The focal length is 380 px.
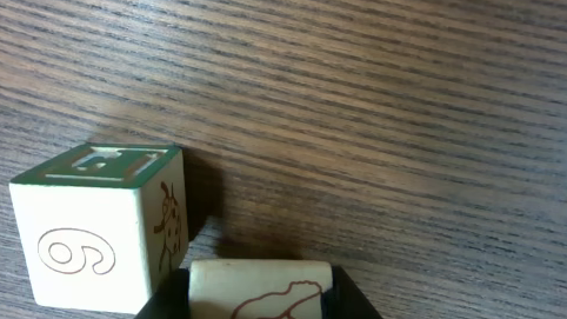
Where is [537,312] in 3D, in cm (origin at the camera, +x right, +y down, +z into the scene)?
(7.0, 4.3, 11.0)

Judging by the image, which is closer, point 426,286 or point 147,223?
point 147,223

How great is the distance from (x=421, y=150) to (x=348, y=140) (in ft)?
0.060

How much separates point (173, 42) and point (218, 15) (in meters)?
0.013

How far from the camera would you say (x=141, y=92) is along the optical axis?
0.317 ft

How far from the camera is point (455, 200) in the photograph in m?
0.101

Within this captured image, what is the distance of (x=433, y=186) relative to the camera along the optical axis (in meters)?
0.100

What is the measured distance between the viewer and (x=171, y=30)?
0.300 feet

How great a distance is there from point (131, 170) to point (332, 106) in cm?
5.0

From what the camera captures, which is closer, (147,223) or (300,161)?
(147,223)

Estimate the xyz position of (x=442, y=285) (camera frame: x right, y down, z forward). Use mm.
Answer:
(44, 35, 109)

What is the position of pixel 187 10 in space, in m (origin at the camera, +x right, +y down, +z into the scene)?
(-0.023, -0.036, 0.090)

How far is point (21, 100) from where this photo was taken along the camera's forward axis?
3.90 inches

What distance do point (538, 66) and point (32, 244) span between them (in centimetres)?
11.8

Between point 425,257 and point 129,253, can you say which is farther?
point 425,257

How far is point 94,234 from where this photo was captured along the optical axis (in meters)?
0.074

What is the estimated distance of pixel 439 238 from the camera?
0.343 feet

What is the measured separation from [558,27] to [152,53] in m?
0.094

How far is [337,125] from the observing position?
9.7cm

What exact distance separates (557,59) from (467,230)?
0.046m

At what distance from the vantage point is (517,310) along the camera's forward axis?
0.361ft
